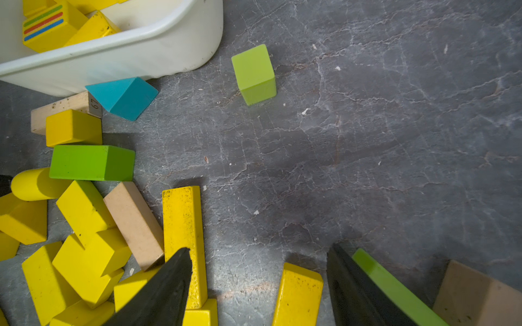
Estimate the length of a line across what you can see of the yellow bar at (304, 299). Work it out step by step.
Physical span ≈ 3.0 cm
Opposite edges: (278, 294), (320, 302)
Span in pixels = sqrt((320 - 278)^2 + (302 - 294)^2) = 43 px
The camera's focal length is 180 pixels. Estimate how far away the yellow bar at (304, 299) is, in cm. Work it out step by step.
Distance from the camera = focal length * physical span / span in pixels = 180 * 3.0 / 43 = 12.6 cm
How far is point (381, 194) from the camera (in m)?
0.149
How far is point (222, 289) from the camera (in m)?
0.158
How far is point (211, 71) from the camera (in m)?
0.188
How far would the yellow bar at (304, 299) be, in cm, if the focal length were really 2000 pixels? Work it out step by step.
Distance from the camera = focal length * physical span / span in pixels = 2000 * 3.0 / 43 = 139.5 cm
